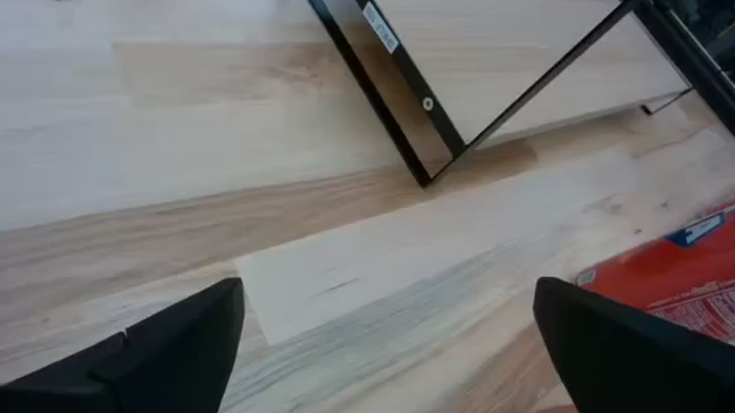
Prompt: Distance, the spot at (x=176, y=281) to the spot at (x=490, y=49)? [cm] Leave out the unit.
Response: 22.5

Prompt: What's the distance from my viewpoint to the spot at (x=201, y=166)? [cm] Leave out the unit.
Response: 19.9

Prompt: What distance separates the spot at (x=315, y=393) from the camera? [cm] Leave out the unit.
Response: 17.3

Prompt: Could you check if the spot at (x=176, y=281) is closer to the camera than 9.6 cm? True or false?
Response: false

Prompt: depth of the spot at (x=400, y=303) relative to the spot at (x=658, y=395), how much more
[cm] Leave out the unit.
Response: 14.1

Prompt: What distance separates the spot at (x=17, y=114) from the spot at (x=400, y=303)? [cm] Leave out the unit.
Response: 18.8

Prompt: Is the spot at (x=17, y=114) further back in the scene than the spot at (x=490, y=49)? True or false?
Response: false

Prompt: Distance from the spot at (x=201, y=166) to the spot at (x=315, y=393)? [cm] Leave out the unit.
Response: 11.5

